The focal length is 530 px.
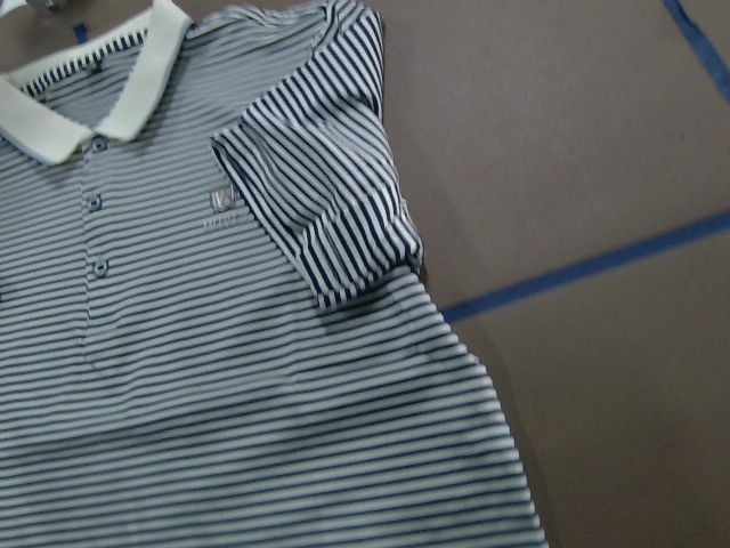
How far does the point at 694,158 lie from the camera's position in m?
0.281

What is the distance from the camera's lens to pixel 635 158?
0.289m

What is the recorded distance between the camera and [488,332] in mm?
283

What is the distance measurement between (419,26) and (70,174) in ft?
0.911

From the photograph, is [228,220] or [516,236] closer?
[516,236]

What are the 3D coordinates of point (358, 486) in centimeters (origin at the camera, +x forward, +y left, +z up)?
(27.6, 0.4, -11.2)

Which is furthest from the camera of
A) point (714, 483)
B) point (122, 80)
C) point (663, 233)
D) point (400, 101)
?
point (122, 80)

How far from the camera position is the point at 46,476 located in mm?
327

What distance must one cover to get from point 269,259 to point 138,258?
0.096 metres

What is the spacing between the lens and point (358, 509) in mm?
270

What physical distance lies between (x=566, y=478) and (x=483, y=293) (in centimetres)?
10.0

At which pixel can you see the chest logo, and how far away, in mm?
(225,199), 354 mm

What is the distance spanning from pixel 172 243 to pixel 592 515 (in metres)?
0.291

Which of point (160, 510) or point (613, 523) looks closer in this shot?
point (613, 523)

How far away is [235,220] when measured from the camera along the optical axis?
0.347m

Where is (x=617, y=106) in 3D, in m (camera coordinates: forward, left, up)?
(0.300, -0.143, 0.094)

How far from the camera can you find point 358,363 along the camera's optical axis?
29.5 cm

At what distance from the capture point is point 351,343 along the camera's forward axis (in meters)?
0.301
